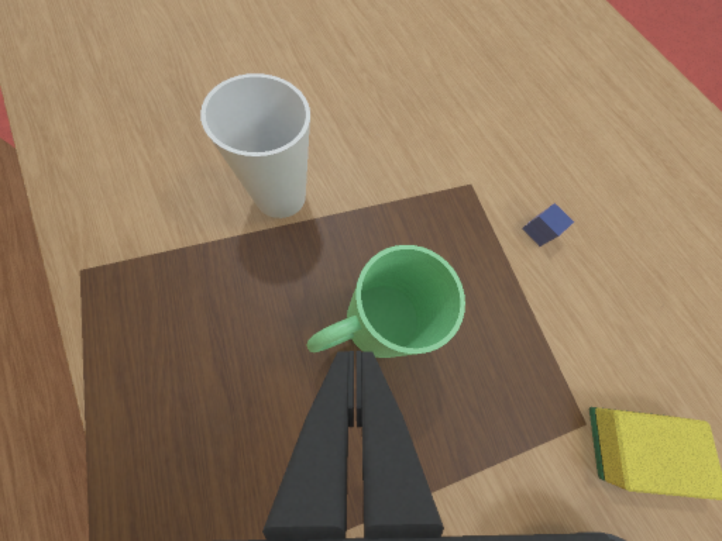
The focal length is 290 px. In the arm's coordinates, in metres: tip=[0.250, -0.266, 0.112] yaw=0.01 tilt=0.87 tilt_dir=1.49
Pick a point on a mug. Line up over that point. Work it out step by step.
Mug: pixel (399, 306)
Going straight down, the gripper lands at: (342, 362)
Offset right in the picture ≈ 0.053 m
Offset up in the picture ≈ 0.049 m
Picture right, in the arm's axes = (cos(yaw), sin(yaw)) = (cos(0.01), sin(0.01)) = (1.000, 0.010)
Picture up, in the arm's axes = (-sin(yaw), cos(yaw)) = (-0.010, 1.000)
Move = offset right × picture right + offset up × picture up = 0.053 × (1.000, 0.010) + 0.049 × (-0.010, 1.000) = (0.053, 0.050) m
Goal = tip + move = (0.250, -0.266) + (0.053, 0.050) = (0.303, -0.216) m
Distance to move = √(0.053² + 0.050²) = 0.073 m
Lined up already (within 0.02 m)? 0.073 ≥ 0.02, so no
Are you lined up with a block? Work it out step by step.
Block: pixel (547, 224)
Going straight down, the gripper lands at: (342, 362)
Offset right in the picture ≈ 0.207 m
Offset up in the picture ≈ 0.131 m
Picture right, in the arm's axes = (cos(yaw), sin(yaw)) = (cos(0.01), sin(0.01)) = (1.000, 0.010)
Picture up, in the arm's axes = (-sin(yaw), cos(yaw)) = (-0.010, 1.000)
Move = offset right × picture right + offset up × picture up = 0.207 × (1.000, 0.010) + 0.131 × (-0.010, 1.000) = (0.206, 0.133) m
Goal = tip + move = (0.250, -0.266) + (0.206, 0.133) = (0.456, -0.133) m
Distance to move = √(0.206² + 0.133²) = 0.245 m
Lined up (within 0.02 m)? 0.245 ≥ 0.02, so no
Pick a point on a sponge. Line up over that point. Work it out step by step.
Sponge: pixel (656, 454)
Going straight down, the gripper lands at: (342, 362)
Offset right in the picture ≈ 0.254 m
Offset up in the picture ≈ -0.076 m
Picture right, in the arm's axes = (cos(yaw), sin(yaw)) = (cos(0.01), sin(0.01)) = (1.000, 0.010)
Picture up, in the arm's axes = (-sin(yaw), cos(yaw)) = (-0.010, 1.000)
Move = offset right × picture right + offset up × picture up = 0.254 × (1.000, 0.010) + (-0.076) × (-0.010, 1.000) = (0.255, -0.073) m
Goal = tip + move = (0.250, -0.266) + (0.255, -0.073) = (0.505, -0.339) m
Distance to move = √(0.255² + (-0.073)²) = 0.265 m
Lined up already (within 0.02 m)? 0.265 ≥ 0.02, so no
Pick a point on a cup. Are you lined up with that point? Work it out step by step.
Cup: pixel (262, 127)
Going straight down, the gripper lands at: (342, 362)
Offset right in the picture ≈ -0.072 m
Offset up in the picture ≈ 0.195 m
Picture right, in the arm's axes = (cos(yaw), sin(yaw)) = (cos(0.01), sin(0.01)) = (1.000, 0.010)
Picture up, in the arm's axes = (-sin(yaw), cos(yaw)) = (-0.010, 1.000)
Move = offset right × picture right + offset up × picture up = -0.072 × (1.000, 0.010) + 0.195 × (-0.010, 1.000) = (-0.074, 0.194) m
Goal = tip + move = (0.250, -0.266) + (-0.074, 0.194) = (0.176, -0.072) m
Distance to move = √((-0.074)² + 0.194²) = 0.208 m
Lined up (within 0.02 m)? 0.208 ≥ 0.02, so no
